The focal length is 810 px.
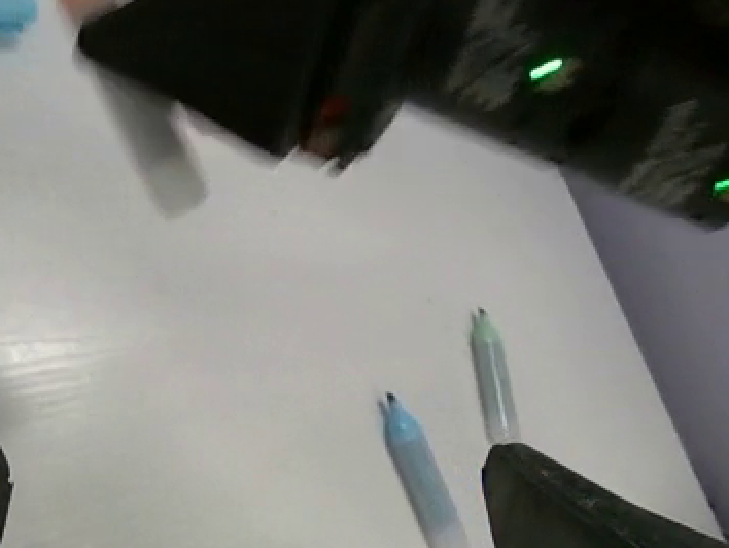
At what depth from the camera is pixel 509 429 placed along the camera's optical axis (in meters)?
0.559

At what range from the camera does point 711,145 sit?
22.6 centimetres

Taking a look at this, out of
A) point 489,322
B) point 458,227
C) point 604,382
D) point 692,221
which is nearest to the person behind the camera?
point 692,221

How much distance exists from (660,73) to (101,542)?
264mm

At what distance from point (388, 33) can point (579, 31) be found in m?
0.049

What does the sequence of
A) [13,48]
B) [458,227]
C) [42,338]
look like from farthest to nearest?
[458,227]
[13,48]
[42,338]

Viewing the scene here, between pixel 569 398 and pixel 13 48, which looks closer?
pixel 13 48

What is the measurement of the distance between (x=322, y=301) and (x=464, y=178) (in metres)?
0.242

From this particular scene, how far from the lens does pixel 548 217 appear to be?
770 mm

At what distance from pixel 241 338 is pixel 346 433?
8.3 cm

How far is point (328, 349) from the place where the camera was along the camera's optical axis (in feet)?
1.551

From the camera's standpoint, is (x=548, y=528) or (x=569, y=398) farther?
(x=569, y=398)

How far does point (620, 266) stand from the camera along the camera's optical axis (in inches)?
34.03

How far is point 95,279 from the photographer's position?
37.6 cm

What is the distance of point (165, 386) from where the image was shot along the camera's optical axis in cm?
37.8

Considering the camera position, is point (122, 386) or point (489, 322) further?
point (489, 322)

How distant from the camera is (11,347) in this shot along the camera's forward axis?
329 mm

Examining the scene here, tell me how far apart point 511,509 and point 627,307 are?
0.764 meters

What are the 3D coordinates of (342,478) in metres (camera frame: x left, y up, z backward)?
(0.012, -0.112, -0.434)

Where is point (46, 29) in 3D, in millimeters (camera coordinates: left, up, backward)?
(168, 129, -425)

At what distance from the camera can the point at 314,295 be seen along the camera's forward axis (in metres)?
0.484

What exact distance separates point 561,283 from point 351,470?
13.91 inches

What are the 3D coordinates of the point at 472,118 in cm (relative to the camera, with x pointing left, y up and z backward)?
(-3.0, 4.3, -24.0)
